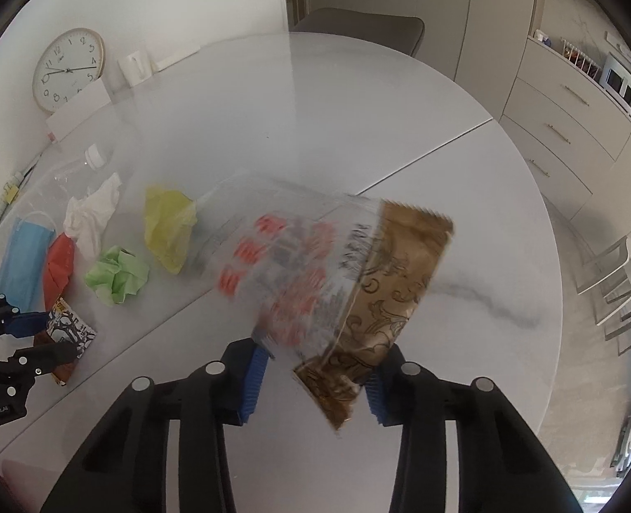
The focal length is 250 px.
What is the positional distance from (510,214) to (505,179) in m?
0.049

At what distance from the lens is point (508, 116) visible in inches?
41.35

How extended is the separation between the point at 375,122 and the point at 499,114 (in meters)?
1.595

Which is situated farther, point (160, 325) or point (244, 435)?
point (160, 325)

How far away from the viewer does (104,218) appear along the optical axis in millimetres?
166

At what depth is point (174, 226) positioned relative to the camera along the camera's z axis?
0.145 meters

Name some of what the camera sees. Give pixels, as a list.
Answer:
- wrapper [394, 275]
- clock [67, 68]

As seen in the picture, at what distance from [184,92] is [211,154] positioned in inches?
9.48

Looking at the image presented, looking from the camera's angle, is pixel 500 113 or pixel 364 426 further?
pixel 500 113

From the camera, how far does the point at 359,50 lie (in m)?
0.391

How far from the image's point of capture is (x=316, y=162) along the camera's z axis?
0.643ft

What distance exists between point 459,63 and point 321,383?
1875 millimetres

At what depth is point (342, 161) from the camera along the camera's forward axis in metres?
0.196

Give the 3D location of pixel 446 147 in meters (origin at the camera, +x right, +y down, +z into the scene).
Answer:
(0.128, -0.106, 0.209)

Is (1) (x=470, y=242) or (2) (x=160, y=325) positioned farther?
(1) (x=470, y=242)

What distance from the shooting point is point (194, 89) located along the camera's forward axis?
31.8 centimetres

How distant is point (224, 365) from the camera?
78mm

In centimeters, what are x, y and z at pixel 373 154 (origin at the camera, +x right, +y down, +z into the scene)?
(4.9, -8.7, 20.1)
